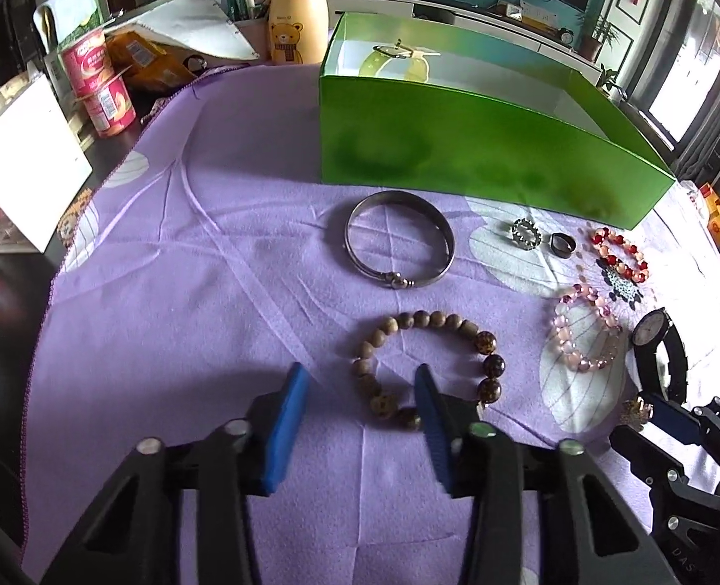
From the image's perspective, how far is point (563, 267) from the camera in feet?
0.558

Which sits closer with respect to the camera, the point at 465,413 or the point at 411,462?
the point at 465,413

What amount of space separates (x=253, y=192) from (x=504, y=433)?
0.588 feet

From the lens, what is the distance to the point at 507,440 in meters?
0.070

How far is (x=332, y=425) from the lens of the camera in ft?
0.393

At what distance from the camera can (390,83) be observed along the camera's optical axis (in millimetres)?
120

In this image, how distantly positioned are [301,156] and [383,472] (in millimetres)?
193

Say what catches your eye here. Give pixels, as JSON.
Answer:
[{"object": "white box", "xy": [25, 161]}, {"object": "plain dark ring", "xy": [561, 245]}, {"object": "wooden bead bracelet", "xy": [383, 405]}, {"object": "spiky silver ring", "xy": [525, 234]}, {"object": "metal bangle", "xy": [402, 244]}]

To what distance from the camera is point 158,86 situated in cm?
24.0

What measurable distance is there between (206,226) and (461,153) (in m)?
0.153

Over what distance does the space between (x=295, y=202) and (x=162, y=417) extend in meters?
0.138

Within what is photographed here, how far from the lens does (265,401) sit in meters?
0.094

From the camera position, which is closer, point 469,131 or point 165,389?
point 165,389

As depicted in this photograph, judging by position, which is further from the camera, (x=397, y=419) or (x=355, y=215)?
(x=355, y=215)

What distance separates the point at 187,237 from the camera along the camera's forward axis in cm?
15.7

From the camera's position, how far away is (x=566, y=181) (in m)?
0.163

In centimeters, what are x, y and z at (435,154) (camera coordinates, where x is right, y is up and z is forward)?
(4.3, 7.8, 15.8)

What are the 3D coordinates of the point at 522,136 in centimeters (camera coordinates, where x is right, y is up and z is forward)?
(9.1, 8.8, 13.9)
